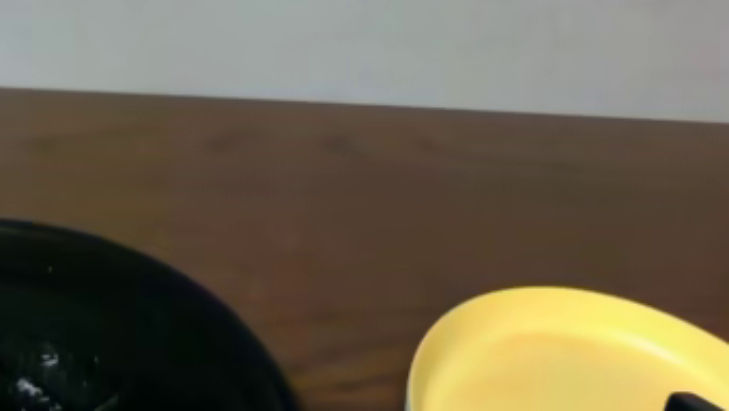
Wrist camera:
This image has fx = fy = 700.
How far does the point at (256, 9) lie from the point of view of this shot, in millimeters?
574 mm
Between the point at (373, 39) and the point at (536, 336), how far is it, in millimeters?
332 mm
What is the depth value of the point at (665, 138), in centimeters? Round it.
67 cm
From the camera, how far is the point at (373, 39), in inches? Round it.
24 in
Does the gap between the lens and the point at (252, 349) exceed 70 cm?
no
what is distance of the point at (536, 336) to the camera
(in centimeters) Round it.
36 cm
